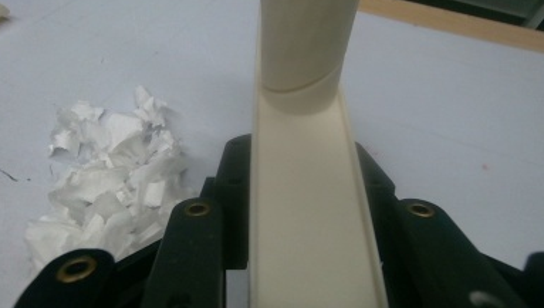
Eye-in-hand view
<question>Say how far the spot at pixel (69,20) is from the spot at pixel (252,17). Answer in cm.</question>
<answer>Approximately 16.6 cm.</answer>
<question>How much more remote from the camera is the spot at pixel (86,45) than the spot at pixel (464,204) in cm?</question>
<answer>Approximately 6.6 cm.</answer>
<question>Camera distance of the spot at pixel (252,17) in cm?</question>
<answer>Approximately 29.6 cm.</answer>
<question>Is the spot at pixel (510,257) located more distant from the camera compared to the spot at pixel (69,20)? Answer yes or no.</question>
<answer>No.</answer>
